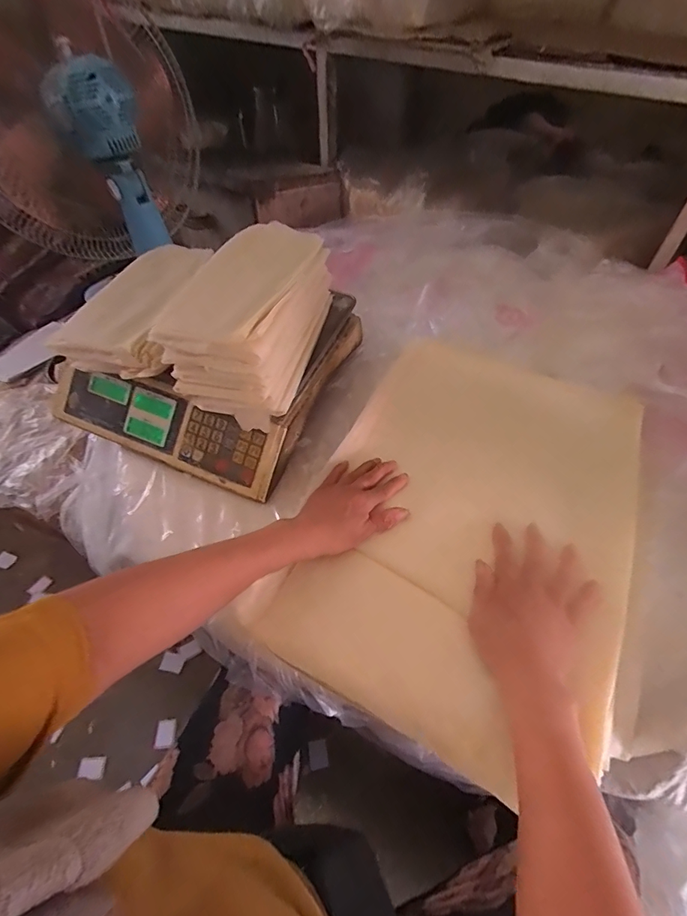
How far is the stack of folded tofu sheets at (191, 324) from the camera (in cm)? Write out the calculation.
Endpoints: (65, 322), (290, 404)
Physical size ≈ 30.0 cm
Apparent size = √((290 − 65)² + (404 − 322)²) = 239 px
Focal length ≈ 420 px
Depth = focal length × physical size ÷ apparent size = 420 × 30.0 ÷ 239 = 52.7 cm
